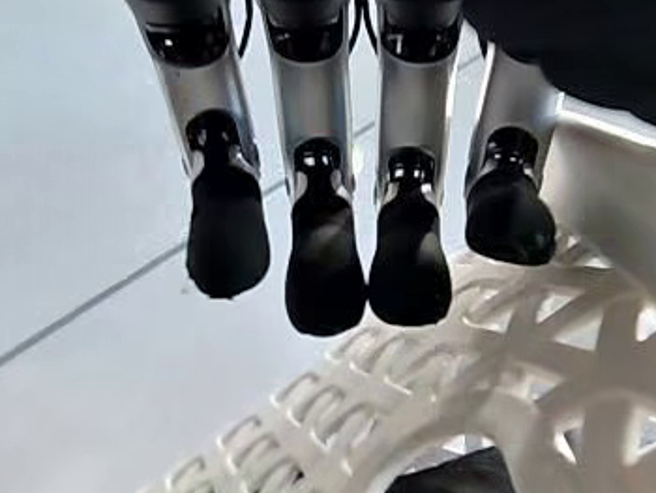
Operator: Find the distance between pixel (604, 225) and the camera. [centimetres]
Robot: ~9.8 centimetres
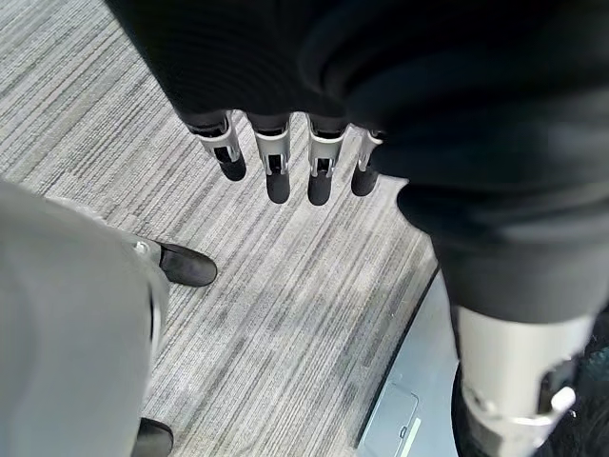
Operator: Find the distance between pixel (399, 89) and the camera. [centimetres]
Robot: ~5.4 centimetres
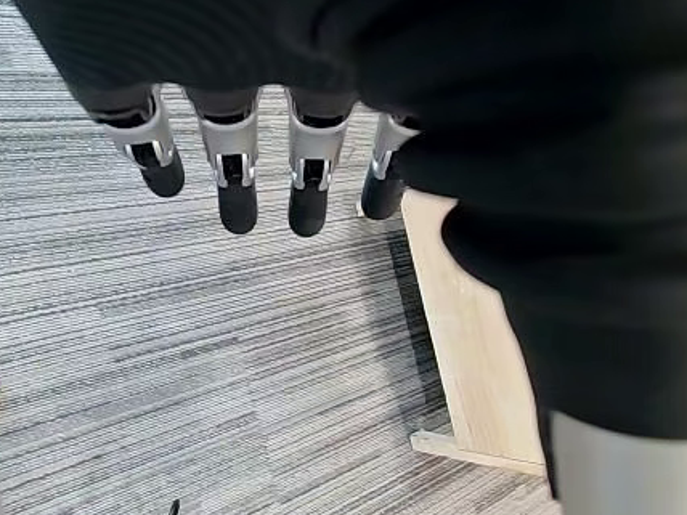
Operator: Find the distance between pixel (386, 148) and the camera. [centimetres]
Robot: ~14.7 centimetres
